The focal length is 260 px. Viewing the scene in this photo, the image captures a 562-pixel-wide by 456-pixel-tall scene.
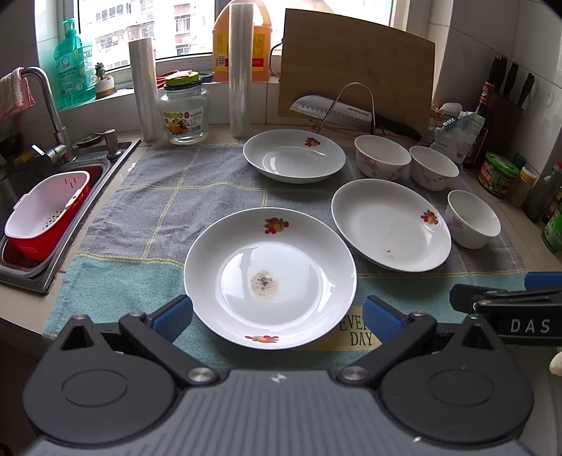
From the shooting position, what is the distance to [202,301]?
0.809 ft

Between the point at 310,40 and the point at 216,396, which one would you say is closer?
the point at 216,396

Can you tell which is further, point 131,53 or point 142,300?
point 131,53

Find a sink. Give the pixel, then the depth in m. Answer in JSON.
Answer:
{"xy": [97, 171], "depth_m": 0.459}

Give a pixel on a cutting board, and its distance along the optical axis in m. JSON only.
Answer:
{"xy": [355, 66], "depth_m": 0.449}

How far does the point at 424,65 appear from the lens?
435 mm

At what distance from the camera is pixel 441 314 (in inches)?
10.53

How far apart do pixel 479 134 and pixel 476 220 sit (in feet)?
0.971

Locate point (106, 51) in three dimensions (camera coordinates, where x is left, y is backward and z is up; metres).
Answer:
(0.519, -0.510, 0.561)

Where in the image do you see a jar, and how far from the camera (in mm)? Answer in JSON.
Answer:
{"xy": [184, 112], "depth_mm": 461}

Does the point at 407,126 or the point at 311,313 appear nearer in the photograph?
the point at 311,313

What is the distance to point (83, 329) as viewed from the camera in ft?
0.240

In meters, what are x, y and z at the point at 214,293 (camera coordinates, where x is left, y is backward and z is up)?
(0.067, -0.267, -0.061)

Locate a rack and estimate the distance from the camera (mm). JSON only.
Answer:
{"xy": [373, 107], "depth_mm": 470}

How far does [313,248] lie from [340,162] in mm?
200

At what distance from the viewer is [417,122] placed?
1.649 feet

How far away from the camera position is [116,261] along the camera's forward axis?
294mm

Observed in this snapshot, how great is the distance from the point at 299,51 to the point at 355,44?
12.5cm

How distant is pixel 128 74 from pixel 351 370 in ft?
2.763

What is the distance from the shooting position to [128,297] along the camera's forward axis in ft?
0.855

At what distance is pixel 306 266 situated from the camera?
1.003ft
